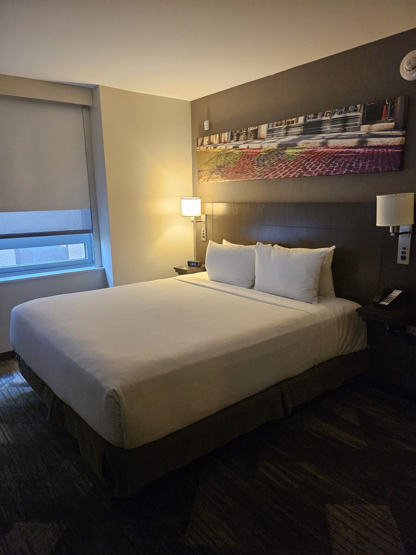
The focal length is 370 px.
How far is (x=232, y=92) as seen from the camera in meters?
3.85

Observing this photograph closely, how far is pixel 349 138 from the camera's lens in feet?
9.48

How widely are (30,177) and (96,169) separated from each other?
0.68 m

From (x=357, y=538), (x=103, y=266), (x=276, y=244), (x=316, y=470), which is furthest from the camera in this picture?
(x=103, y=266)

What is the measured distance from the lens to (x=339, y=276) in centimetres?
306

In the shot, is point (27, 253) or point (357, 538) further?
point (27, 253)

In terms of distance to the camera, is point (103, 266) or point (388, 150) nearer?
point (388, 150)

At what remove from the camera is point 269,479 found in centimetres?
197

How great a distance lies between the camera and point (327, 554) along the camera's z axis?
155cm

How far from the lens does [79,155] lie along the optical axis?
388cm

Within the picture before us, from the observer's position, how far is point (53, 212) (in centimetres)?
385

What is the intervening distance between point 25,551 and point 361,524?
1.48 m

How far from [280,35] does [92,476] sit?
9.74ft

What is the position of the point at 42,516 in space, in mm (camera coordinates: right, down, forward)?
(-779, 1124, 1760)

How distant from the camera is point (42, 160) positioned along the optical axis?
365cm

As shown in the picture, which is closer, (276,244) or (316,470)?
(316,470)

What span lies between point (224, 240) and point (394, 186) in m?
1.73

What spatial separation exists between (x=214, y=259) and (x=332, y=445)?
1.97 m

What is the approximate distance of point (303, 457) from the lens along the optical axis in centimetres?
213

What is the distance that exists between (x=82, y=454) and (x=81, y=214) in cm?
271

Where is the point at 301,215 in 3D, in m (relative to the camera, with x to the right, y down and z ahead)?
(0.82, -0.54, 3.28)

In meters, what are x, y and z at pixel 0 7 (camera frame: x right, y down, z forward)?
(-1.15, -1.50, 2.07)

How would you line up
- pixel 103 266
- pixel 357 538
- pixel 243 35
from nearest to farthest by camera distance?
1. pixel 357 538
2. pixel 243 35
3. pixel 103 266
